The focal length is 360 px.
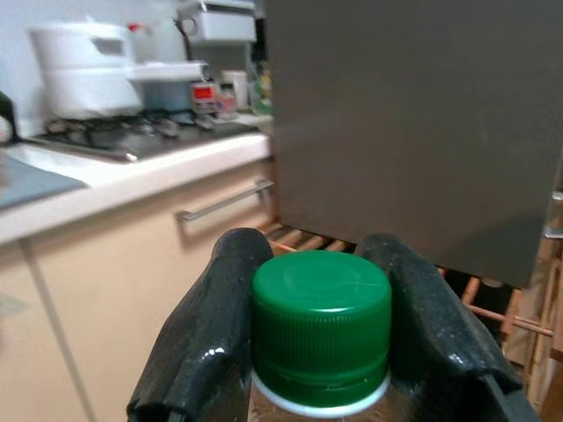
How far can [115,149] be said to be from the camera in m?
0.598

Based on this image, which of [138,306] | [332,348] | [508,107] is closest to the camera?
[332,348]

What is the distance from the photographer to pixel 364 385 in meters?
0.064

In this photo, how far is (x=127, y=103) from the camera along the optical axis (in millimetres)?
789

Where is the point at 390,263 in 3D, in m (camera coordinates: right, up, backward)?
(0.022, -0.011, -0.076)

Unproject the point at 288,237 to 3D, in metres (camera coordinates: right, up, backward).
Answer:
(0.007, -0.051, -0.666)

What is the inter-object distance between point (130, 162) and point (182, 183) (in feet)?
0.293

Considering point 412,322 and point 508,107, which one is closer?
point 412,322

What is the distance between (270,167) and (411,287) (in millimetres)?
629

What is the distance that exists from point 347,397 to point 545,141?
44.8 centimetres

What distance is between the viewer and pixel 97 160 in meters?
0.581

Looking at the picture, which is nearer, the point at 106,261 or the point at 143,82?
the point at 106,261

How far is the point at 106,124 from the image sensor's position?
79.0 cm

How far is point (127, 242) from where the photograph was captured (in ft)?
1.641

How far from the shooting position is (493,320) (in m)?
0.440

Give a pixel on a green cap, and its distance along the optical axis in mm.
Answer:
(321,328), 60 mm

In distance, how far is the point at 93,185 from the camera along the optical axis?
465 mm

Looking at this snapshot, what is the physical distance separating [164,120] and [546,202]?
2.362 ft
